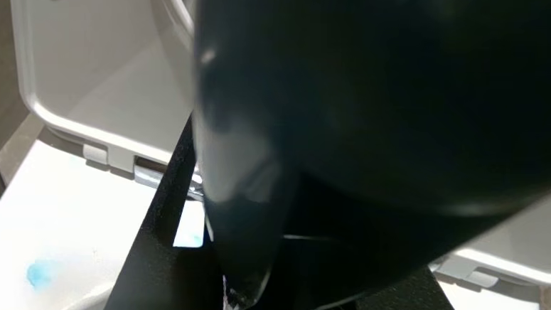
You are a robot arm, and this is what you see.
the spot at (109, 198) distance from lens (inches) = 12.9
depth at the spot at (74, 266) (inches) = 11.8
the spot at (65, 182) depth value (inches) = 12.9
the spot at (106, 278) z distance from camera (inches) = 11.8
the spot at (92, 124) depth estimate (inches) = 12.0
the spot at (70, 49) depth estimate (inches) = 10.4
